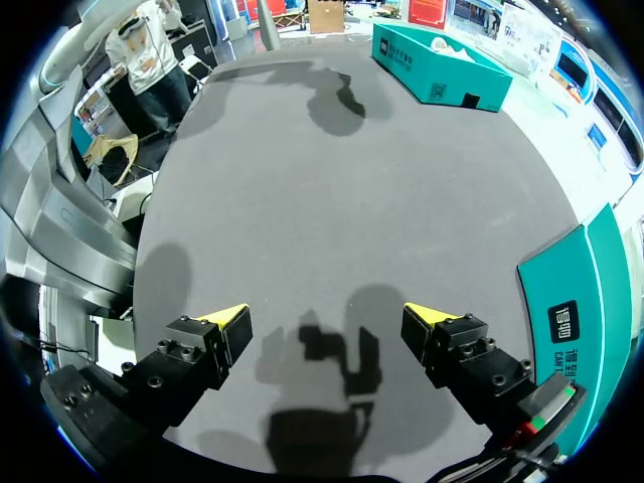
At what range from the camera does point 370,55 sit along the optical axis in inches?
22.21

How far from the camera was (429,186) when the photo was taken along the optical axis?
29.4 cm

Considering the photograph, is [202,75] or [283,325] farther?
[202,75]

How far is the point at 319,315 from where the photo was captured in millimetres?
227

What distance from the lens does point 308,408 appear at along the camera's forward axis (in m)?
0.177

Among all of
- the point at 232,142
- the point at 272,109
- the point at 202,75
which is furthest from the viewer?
the point at 202,75

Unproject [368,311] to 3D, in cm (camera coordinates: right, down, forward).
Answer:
(4.7, 9.0, 22.6)

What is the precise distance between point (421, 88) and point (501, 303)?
463mm

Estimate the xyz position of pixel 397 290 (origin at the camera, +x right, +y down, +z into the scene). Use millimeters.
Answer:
(83, 69, 233)

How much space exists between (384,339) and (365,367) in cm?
3.9

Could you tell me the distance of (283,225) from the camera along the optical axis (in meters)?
0.279

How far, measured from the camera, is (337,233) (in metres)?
0.270

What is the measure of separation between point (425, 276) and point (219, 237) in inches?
10.95

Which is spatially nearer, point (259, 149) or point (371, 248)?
point (371, 248)

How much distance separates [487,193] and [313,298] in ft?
1.064

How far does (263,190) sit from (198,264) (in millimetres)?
145

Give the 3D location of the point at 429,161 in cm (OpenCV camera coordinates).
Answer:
(17.2, -11.8, 31.7)

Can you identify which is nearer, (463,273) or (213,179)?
(463,273)

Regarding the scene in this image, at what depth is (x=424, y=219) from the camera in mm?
271

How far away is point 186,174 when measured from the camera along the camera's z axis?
34.1cm

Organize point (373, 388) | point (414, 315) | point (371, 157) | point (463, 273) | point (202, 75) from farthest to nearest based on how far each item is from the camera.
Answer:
1. point (202, 75)
2. point (371, 157)
3. point (463, 273)
4. point (373, 388)
5. point (414, 315)

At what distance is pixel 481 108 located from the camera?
0.393m
